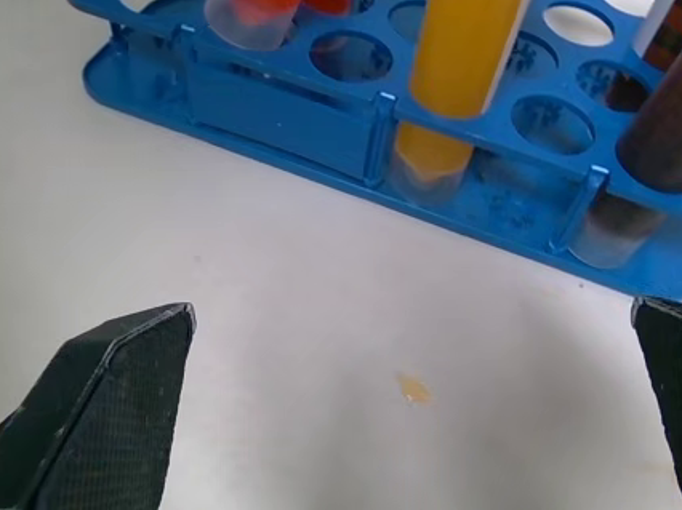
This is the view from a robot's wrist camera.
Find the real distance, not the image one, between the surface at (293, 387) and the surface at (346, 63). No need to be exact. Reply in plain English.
The surface at (293, 387) and the surface at (346, 63) sit about 4 in from each other.
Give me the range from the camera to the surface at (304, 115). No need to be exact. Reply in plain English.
The photo places the surface at (304, 115) at a depth of 9 in.
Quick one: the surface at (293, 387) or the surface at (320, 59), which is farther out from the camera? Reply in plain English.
Of the surface at (320, 59) and the surface at (293, 387), the one farther from the camera is the surface at (320, 59).
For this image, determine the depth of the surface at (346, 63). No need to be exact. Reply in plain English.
The estimated depth of the surface at (346, 63) from the camera is 9 in.
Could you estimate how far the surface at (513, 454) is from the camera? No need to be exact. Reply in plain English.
The surface at (513, 454) sits 7 in from the camera.
